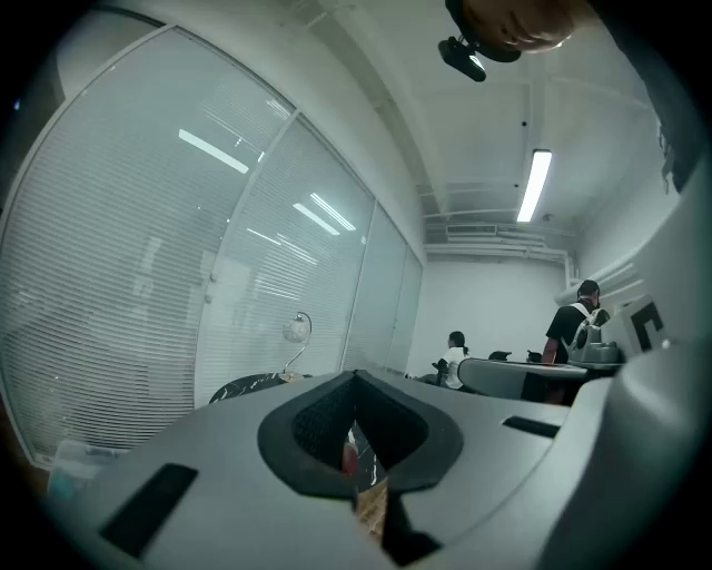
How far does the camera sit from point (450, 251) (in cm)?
295.5

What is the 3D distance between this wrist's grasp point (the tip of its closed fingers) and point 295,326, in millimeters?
783

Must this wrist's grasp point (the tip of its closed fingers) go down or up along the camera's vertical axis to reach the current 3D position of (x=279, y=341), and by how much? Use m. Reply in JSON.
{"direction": "down", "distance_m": 0.286}

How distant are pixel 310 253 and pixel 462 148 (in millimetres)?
2516

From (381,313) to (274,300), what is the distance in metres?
1.29

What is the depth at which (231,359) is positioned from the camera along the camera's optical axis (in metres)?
0.70

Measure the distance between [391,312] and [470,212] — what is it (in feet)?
6.94

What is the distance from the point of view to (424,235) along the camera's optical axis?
3.18 meters

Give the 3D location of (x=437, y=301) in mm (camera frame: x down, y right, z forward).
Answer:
(308, 1565, 3035)

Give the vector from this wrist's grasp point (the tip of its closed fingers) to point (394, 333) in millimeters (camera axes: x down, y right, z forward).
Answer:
(630, 529, 2178)

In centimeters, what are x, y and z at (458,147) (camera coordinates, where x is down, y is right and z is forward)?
(-191.0, 142.0, 172.0)

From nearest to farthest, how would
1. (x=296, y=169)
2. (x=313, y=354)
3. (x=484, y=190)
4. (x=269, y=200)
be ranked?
(x=269, y=200)
(x=296, y=169)
(x=313, y=354)
(x=484, y=190)

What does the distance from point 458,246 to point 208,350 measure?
3.52m

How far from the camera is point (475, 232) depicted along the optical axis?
8.337 ft

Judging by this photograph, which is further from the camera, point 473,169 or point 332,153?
point 473,169

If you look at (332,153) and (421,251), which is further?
(421,251)

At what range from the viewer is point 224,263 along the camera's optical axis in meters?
0.67

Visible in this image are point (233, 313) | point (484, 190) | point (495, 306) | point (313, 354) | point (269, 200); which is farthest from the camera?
point (495, 306)

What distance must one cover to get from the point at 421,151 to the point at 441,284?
7.653ft

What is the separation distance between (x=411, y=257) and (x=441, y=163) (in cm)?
155.5

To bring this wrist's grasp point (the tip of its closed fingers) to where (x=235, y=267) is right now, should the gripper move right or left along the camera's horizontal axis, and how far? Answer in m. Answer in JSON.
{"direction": "left", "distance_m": 0.596}

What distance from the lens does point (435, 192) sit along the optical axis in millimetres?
2460

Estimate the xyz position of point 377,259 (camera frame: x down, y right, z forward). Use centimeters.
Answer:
(-27.3, 23.0, 178.8)

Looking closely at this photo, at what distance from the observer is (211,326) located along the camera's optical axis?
0.63m

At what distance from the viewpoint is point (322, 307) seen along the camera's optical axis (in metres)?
1.20

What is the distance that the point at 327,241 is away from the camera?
119.9 centimetres
